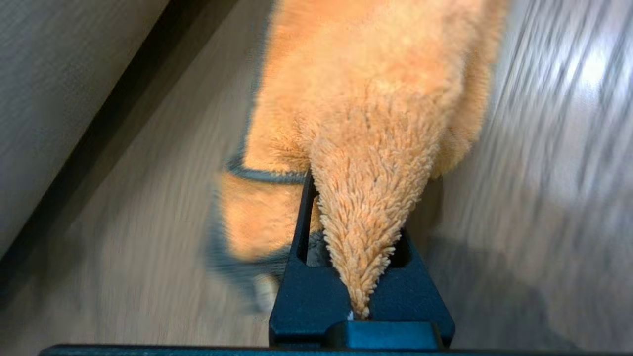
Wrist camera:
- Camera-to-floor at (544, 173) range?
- 113mm.
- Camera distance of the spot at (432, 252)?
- 135mm.
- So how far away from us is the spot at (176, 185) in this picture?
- 191mm.
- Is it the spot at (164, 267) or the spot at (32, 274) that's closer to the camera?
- The spot at (164, 267).
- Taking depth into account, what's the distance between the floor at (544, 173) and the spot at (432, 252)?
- 52mm.
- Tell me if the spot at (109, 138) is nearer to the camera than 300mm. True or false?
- True.
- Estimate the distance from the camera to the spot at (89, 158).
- 220mm.
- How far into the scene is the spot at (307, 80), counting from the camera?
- 115mm.
